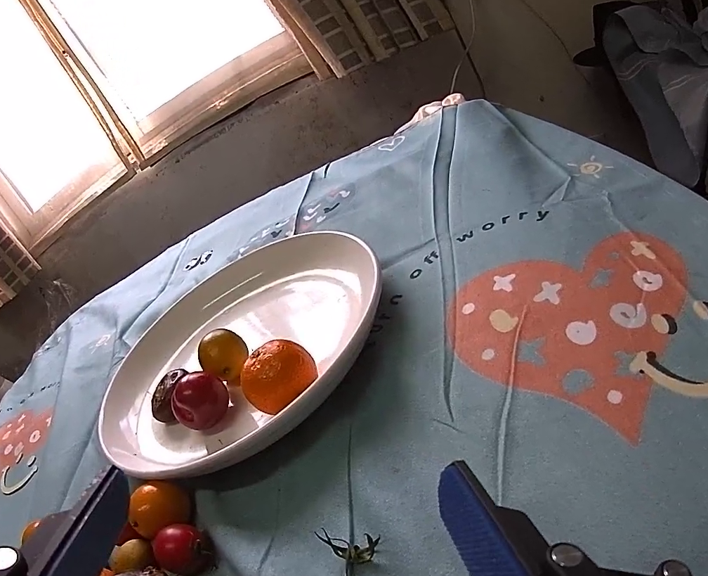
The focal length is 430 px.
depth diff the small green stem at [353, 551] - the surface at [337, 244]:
-0.204 m
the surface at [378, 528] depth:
0.167 m
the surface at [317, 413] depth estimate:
0.248 m
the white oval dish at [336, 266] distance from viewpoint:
0.358 m
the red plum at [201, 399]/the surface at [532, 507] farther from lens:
the red plum at [201, 399]
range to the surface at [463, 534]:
0.092 m
